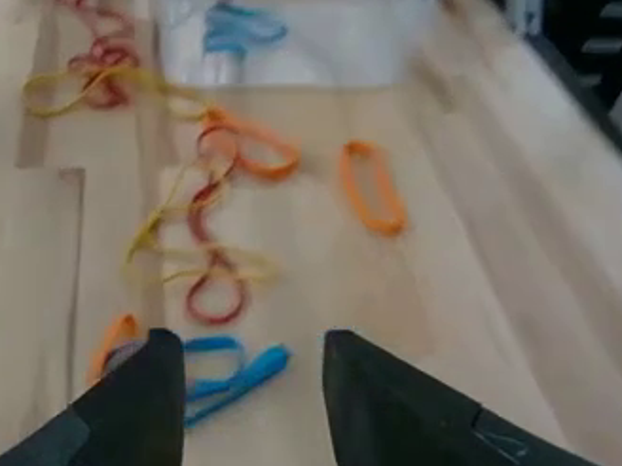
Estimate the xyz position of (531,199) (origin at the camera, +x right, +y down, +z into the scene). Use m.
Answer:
(0.135, -0.020, 0.416)

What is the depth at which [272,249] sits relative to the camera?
342 mm

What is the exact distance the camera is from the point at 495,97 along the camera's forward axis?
49.4 cm

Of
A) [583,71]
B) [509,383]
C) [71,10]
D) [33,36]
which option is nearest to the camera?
[509,383]

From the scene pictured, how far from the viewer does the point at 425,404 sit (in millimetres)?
79

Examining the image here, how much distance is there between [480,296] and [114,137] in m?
0.238

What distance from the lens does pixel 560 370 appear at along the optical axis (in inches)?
12.81

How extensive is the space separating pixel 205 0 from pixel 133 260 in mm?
294

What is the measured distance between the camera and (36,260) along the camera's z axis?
304 mm

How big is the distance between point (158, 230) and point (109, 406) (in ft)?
0.893

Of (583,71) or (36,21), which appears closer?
(36,21)

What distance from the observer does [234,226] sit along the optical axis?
35.0 centimetres

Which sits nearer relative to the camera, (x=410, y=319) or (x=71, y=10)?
(x=410, y=319)

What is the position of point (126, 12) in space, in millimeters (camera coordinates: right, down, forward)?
(-153, -183, 494)

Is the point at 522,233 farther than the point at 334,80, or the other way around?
the point at 334,80

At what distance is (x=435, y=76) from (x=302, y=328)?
0.898 feet

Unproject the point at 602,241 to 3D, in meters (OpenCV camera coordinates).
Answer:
(0.170, 0.006, 0.400)

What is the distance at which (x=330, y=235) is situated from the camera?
0.359 m

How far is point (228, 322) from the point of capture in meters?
0.303

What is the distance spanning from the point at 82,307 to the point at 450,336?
18.6 cm

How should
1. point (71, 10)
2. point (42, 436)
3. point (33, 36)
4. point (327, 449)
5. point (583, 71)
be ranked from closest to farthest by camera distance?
point (42, 436)
point (327, 449)
point (33, 36)
point (71, 10)
point (583, 71)

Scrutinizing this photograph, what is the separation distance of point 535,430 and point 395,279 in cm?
9.8

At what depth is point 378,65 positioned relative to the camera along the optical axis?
488 millimetres
